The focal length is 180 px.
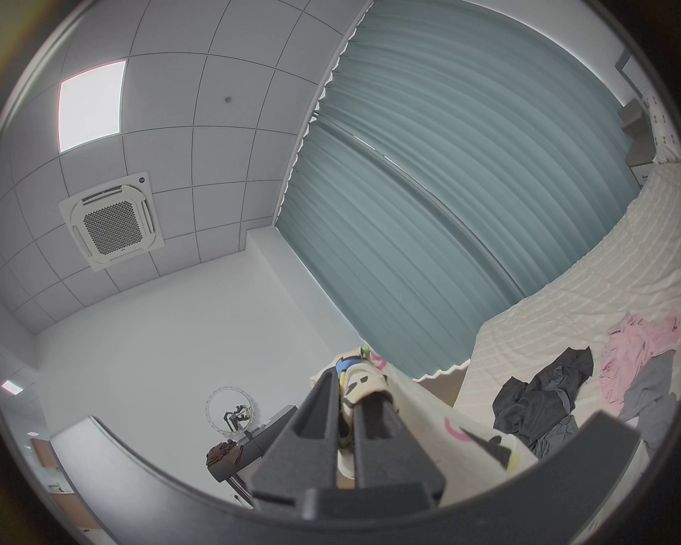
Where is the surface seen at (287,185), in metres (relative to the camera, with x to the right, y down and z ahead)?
(-0.709, -1.160, 2.265)

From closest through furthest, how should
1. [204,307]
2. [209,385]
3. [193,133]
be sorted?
[193,133], [209,385], [204,307]

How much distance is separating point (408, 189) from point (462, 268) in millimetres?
722

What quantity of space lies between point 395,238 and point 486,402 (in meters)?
1.287

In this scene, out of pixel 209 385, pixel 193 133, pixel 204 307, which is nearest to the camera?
pixel 193 133

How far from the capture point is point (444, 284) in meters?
1.340

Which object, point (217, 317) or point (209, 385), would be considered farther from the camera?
point (217, 317)

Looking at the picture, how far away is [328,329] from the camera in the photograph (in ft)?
6.856

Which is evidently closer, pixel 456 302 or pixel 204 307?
pixel 456 302

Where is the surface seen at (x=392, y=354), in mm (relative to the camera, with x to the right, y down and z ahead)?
(601, 940, 1964)

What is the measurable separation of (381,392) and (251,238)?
273.4 centimetres

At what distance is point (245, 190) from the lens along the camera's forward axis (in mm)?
1923

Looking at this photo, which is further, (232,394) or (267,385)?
(267,385)

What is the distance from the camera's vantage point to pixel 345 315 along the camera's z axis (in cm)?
227.5

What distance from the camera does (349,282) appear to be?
2.046m

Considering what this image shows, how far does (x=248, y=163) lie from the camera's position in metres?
1.674

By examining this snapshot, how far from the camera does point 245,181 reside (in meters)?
1.827

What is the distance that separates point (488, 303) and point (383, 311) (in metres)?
1.000

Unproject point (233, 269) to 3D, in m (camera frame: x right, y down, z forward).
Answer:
(-1.516, -0.036, 2.399)

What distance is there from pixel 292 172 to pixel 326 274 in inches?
53.63

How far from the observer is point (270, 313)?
2.251 meters

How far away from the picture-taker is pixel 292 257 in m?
2.506

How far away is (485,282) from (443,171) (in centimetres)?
83.8
